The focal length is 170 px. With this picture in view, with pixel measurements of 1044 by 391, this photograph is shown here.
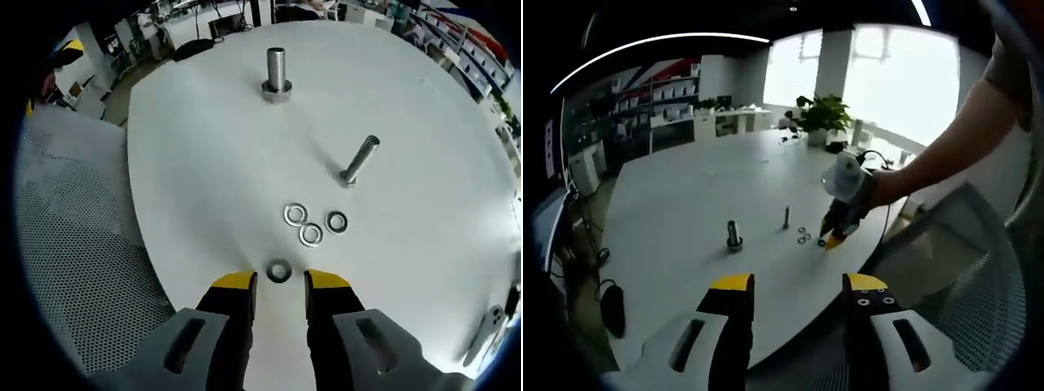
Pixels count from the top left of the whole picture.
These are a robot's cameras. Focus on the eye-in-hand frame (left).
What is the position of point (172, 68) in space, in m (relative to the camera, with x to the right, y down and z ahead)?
(-0.230, -0.292, 0.262)

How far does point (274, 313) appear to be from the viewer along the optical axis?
0.110m

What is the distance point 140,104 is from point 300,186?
0.332m

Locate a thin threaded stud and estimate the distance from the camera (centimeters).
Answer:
(358,160), 11.0 centimeters

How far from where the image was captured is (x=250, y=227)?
0.134 meters

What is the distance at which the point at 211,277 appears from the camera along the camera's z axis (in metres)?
0.121

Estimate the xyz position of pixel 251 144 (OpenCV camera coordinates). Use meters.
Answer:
(-0.021, -0.049, 0.161)

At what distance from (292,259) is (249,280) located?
45 millimetres

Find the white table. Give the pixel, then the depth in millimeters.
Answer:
(203,163), 157 millimeters

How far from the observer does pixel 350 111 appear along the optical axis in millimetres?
173

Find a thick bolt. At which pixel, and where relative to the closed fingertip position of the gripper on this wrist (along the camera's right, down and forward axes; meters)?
(275, 72), offset (-0.008, -0.184, 0.020)

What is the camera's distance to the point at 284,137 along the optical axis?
0.162 meters

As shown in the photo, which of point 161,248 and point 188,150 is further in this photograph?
point 188,150

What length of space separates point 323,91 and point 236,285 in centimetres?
22.7

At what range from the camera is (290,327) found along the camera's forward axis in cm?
10.5

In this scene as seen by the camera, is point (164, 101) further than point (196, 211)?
Yes

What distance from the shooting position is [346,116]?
17.0 cm

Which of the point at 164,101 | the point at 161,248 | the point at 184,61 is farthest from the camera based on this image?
the point at 184,61

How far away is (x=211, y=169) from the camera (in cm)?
15.4

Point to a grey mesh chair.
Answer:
[74, 244]

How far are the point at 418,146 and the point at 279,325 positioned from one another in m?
0.247

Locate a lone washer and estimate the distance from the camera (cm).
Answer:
(280,269), 12.2 cm
